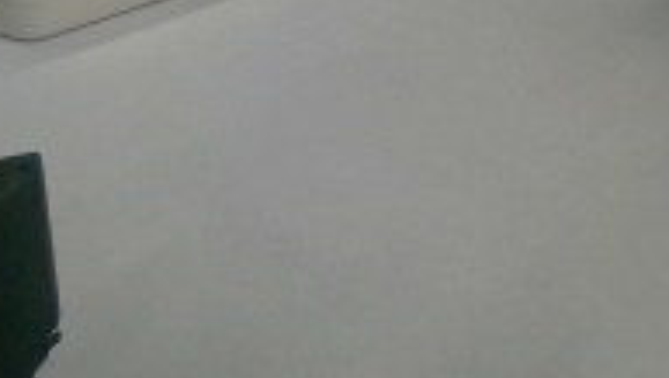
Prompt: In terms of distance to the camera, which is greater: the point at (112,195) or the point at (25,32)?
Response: The point at (25,32).

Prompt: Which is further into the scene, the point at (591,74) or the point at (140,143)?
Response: The point at (591,74).

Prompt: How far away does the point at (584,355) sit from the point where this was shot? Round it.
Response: 0.20 m.

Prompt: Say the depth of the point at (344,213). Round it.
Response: 0.22 m.

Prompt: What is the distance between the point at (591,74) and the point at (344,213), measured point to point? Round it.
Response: 0.14 m.

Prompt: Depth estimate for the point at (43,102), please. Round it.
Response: 0.23 m.

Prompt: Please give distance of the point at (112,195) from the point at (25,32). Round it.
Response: 0.07 m.

